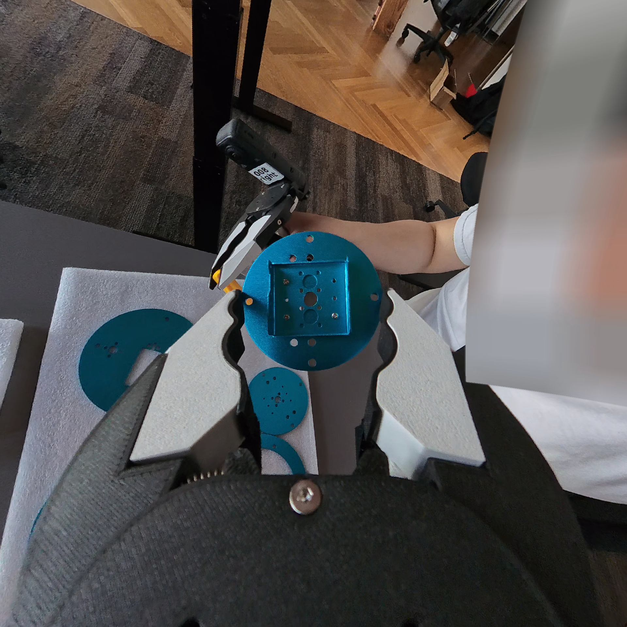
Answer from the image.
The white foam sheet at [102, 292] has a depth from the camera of 30.1 centimetres.
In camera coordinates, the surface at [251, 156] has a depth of 30.8 centimetres.
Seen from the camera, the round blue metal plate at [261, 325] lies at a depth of 14.8 centimetres.
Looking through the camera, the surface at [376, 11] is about 252.4 centimetres away.
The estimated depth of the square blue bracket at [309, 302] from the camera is 14.9 centimetres.
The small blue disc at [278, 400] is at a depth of 32.8 centimetres.
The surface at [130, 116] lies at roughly 121.5 centimetres from the camera.
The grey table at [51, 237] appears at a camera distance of 30.5 centimetres.
